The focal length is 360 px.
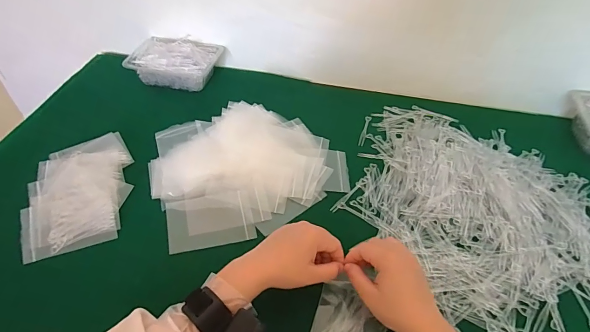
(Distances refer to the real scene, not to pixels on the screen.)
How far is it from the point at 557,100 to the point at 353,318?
57.2 centimetres

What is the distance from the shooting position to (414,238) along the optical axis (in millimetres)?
503

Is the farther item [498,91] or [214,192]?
[498,91]

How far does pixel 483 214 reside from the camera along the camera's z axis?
0.530 meters

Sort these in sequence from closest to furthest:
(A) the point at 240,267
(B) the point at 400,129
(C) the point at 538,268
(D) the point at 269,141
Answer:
1. (A) the point at 240,267
2. (C) the point at 538,268
3. (D) the point at 269,141
4. (B) the point at 400,129

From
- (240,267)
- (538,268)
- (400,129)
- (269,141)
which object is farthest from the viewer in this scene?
(400,129)

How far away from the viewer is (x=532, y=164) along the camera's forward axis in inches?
24.01

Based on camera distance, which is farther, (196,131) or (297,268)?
(196,131)

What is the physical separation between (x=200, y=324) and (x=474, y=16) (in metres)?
0.682

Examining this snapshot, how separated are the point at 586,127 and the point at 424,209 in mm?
322

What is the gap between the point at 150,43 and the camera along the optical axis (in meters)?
0.753

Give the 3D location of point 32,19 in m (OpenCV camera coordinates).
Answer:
(-0.719, -0.400, 0.945)

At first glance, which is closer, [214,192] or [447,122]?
[214,192]

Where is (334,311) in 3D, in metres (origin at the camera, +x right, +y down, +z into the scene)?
(0.046, 0.173, 0.424)

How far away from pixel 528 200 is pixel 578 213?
69 mm

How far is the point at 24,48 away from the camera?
0.967 meters

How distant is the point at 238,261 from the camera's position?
404 mm

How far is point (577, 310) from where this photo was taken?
1.472 feet

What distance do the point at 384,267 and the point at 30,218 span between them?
470 mm

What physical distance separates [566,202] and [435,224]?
20.6 cm

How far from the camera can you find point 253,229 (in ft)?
1.652

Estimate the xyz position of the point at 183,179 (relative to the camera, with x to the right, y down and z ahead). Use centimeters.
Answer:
(-17.3, 2.2, 53.9)

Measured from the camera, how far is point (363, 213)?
21.11 inches
